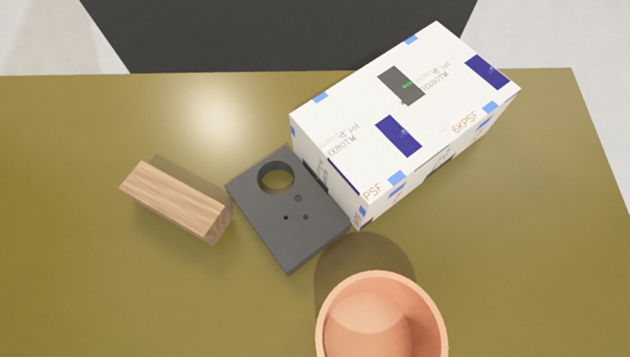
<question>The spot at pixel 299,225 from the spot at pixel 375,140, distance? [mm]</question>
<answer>Roughly 110 millimeters.</answer>
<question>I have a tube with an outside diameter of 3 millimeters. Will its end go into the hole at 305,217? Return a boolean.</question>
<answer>True</answer>
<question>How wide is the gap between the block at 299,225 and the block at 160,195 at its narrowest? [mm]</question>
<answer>Roughly 10 millimeters.</answer>
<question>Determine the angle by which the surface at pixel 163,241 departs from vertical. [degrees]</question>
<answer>Roughly 90°.</answer>
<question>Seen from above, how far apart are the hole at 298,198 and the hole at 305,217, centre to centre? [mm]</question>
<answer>Roughly 21 millimeters.</answer>
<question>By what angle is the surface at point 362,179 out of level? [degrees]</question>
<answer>Roughly 0°.</answer>
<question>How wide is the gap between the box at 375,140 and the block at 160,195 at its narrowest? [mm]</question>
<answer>Roughly 95 millimeters.</answer>
